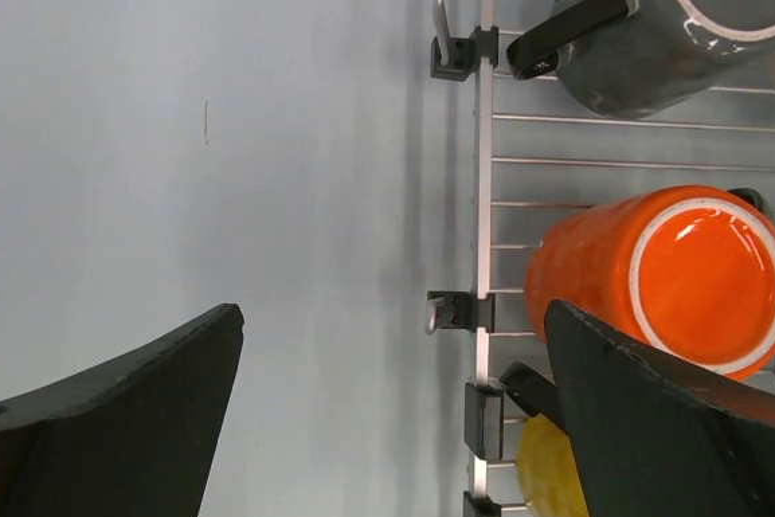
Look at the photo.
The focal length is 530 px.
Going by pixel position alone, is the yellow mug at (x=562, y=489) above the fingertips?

No.

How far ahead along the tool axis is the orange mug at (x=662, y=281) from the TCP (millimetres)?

Approx. 40 mm.

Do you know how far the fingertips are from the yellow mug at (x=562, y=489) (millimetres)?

Approx. 140 mm.

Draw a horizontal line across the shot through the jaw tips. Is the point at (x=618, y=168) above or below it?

Above.

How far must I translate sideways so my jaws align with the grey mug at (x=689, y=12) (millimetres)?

117 mm right.

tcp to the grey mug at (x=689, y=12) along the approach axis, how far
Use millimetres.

Approx. 120 mm.

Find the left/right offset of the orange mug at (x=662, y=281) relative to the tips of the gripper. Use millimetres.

106 mm right.

